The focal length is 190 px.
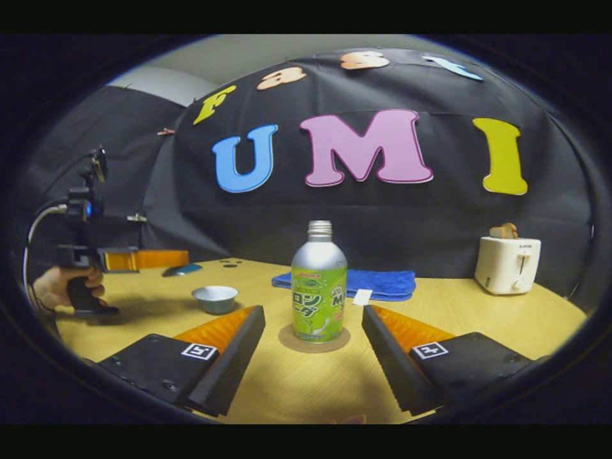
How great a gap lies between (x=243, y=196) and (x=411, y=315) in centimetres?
63.8

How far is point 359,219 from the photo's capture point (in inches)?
20.52

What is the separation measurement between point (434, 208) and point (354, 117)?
37.1 cm

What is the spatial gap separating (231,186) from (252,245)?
26.6cm

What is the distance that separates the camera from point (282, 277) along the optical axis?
0.45 meters

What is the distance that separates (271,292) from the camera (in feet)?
1.30

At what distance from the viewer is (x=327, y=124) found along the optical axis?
48.9 cm

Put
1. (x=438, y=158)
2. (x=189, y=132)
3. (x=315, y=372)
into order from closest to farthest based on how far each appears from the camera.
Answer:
(x=315, y=372) < (x=438, y=158) < (x=189, y=132)

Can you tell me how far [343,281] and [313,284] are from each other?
0.04 m

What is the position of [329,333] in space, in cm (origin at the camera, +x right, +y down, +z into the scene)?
(2.9, 14.5, 20.5)

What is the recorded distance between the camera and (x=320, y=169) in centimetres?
53.1

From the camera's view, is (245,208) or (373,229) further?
(245,208)

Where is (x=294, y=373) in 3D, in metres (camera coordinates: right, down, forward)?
(-0.014, 0.169, 0.144)

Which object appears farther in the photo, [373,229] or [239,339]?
[373,229]

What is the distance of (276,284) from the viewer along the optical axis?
43.3 centimetres

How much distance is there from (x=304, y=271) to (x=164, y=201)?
2.551 ft

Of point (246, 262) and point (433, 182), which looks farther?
point (246, 262)

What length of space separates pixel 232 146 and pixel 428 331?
2.598ft

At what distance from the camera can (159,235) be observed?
66.1 cm

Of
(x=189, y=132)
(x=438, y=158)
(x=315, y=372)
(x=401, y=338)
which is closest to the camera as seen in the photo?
(x=401, y=338)

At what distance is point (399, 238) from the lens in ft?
1.59

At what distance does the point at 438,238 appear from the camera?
0.44 m

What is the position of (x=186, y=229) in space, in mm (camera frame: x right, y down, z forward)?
(-523, -11, 721)
